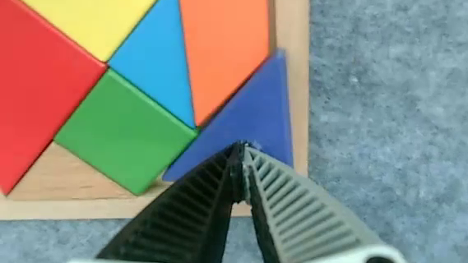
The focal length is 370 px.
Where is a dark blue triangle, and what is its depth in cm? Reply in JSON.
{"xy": [259, 112], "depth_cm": 12.1}
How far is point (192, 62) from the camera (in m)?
0.114
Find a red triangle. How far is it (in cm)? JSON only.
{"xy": [34, 83], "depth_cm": 11.7}
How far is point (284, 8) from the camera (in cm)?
10.8
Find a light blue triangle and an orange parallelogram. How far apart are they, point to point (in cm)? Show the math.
Light blue triangle: pixel (155, 63), depth ~ 11.4 cm
Orange parallelogram: pixel (226, 10), depth ~ 10.8 cm
Gap in the image plane ~ 2.7 cm
Depth gap = 11.4 - 10.8 = 0.6 cm
Total distance = sqrt(gap in the image plane**2 + depth gap**2) = sqrt(2.7**2 + 0.6**2) = 2.8 cm
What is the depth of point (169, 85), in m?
0.117
